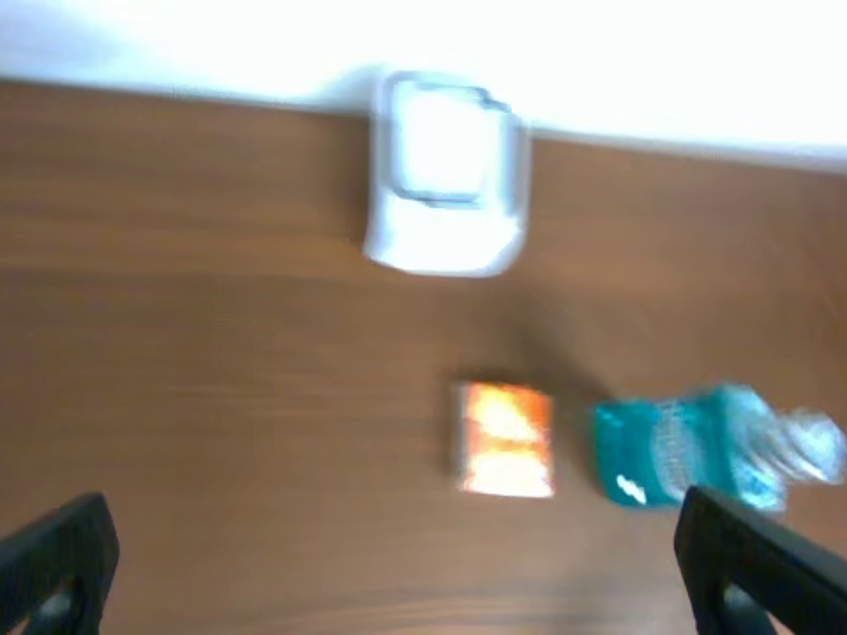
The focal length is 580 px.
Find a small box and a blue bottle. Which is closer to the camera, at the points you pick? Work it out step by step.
Small box: pixel (507, 411), depth ≈ 40.5 cm
Blue bottle: pixel (710, 438), depth ≈ 33.3 cm
Compare the depths: 33.3 < 40.5
Closer: blue bottle
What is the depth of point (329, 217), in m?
0.45
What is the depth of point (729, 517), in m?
0.08
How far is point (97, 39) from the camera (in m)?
0.41
